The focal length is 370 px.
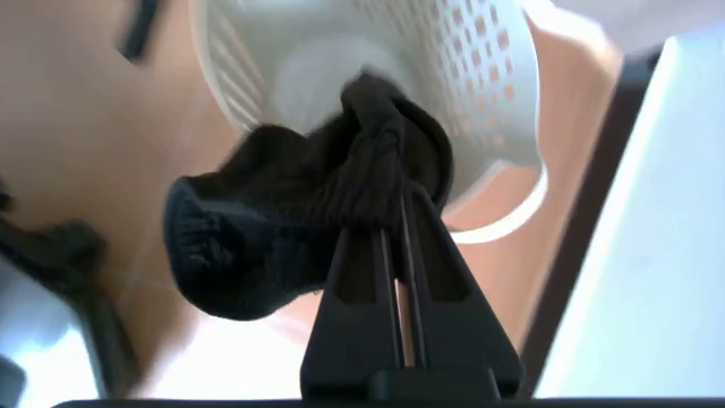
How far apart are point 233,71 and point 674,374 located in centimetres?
75.2

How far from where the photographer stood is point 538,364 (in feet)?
2.545

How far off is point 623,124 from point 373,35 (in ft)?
1.835

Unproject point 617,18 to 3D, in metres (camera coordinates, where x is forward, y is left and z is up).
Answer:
(0.738, -0.510, 0.367)

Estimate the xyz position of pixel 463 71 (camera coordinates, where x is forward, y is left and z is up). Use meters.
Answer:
(0.604, -0.164, 0.212)

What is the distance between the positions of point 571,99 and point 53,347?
101.6 centimetres

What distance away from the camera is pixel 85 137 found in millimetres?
665

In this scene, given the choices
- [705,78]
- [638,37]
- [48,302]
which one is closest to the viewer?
[48,302]

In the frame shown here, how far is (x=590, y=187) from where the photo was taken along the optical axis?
0.811m

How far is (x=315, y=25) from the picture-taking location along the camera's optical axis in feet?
2.217

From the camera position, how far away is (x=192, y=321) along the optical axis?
699 mm

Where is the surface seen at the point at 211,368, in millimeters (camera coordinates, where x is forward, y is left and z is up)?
(707, 292, -321)

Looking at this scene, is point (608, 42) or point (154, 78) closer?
point (154, 78)

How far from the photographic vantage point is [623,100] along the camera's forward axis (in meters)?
0.804

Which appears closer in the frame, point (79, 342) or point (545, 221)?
point (79, 342)

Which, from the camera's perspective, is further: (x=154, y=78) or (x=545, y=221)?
(x=545, y=221)

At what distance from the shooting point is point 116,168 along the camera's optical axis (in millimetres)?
675

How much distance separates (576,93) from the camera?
0.833 m

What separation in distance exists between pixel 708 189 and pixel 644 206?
104mm

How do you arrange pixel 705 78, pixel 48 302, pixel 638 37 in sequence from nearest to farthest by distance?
pixel 48 302 < pixel 705 78 < pixel 638 37

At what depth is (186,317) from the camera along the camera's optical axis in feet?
2.290

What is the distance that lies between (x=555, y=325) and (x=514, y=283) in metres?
0.113

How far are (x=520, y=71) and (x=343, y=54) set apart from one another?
1.190 ft
